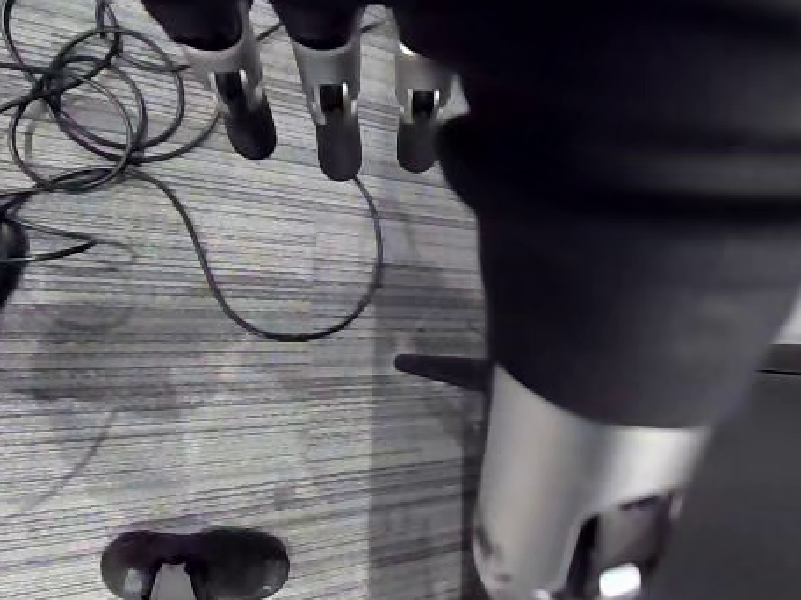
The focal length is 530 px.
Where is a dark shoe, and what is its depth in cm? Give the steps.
Pixel: (236, 564)
Edge pixels: (102, 572), (288, 564)
Span in the image = sqrt((288 - 102)^2 + (572 - 564)^2) = 186 px
Actual span ≈ 18.9 cm
Depth = focal length * actual span / span in the image = 530 * 18.9 / 186 = 53.9 cm
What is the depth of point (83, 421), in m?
0.551
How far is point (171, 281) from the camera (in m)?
0.600
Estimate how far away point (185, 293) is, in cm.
60.5
